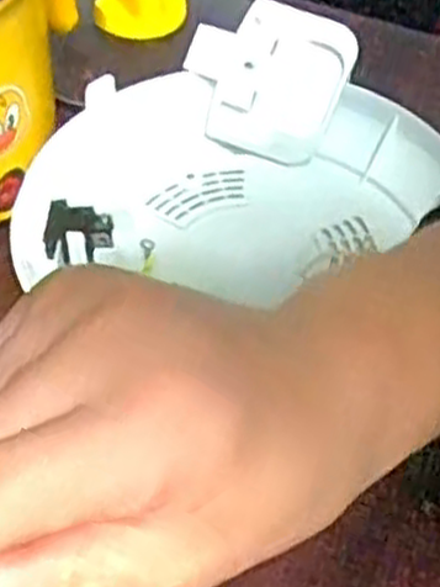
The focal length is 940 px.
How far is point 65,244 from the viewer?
0.42 m

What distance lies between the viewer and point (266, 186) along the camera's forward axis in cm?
48.4

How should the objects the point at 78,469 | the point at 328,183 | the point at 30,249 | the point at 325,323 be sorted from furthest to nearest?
the point at 328,183 > the point at 30,249 > the point at 325,323 > the point at 78,469

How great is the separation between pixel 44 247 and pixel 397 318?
214 millimetres

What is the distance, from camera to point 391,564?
1.054 ft

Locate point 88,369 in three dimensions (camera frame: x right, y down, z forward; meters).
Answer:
(-0.026, 0.015, 0.186)

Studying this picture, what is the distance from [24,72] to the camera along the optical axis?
1.389 ft

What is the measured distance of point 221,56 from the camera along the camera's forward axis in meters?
0.49

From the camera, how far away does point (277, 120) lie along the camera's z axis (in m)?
0.49

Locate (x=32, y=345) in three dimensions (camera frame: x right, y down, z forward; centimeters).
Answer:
(-3.9, 1.1, 19.7)

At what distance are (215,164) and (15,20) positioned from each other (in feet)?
0.42

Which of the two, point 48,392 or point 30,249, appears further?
point 30,249

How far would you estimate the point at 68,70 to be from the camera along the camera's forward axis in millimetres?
590

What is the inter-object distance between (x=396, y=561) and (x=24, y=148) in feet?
0.83

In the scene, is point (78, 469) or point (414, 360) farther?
point (414, 360)

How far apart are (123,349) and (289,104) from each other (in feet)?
1.08

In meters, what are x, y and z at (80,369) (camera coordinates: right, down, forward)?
(-0.028, 0.015, 0.186)

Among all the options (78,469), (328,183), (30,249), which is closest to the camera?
(78,469)

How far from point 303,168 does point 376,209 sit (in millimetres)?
43

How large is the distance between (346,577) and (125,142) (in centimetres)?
24.5

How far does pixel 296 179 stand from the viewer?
489 mm

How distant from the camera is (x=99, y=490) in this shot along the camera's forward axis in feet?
0.58
